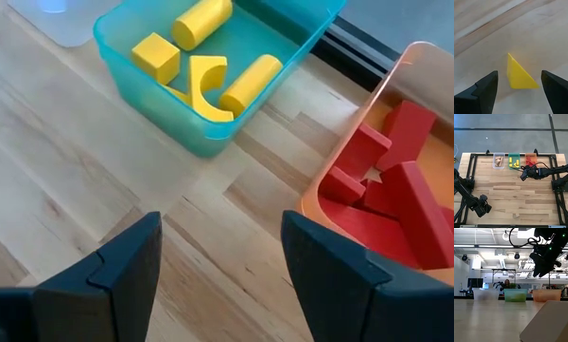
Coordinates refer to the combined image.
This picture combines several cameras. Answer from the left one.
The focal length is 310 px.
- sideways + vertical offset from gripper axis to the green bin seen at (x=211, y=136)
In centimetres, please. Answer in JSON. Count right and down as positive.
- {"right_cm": 0.0, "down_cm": -0.5}
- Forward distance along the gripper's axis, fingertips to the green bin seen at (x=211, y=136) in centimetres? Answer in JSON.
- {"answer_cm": 10.9}
